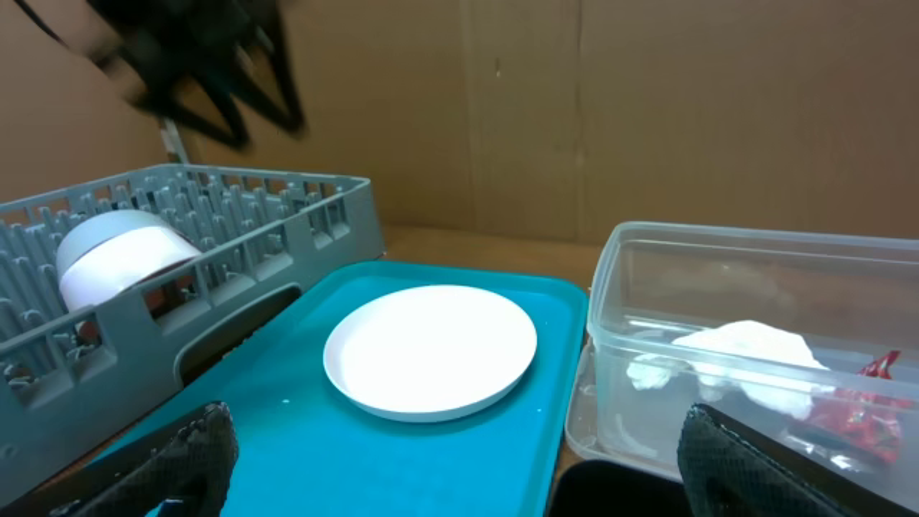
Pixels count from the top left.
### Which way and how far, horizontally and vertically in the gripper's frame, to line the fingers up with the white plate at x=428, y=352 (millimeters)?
left 26; down 182

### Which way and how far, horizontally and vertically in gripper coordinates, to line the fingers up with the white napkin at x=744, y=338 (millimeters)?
right 214; down 127

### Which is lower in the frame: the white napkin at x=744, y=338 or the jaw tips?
The jaw tips.

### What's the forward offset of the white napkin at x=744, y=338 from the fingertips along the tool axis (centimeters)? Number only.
21.8

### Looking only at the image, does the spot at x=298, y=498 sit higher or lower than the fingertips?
Lower.

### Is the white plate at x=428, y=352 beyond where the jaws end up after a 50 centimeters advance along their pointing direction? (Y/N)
N.

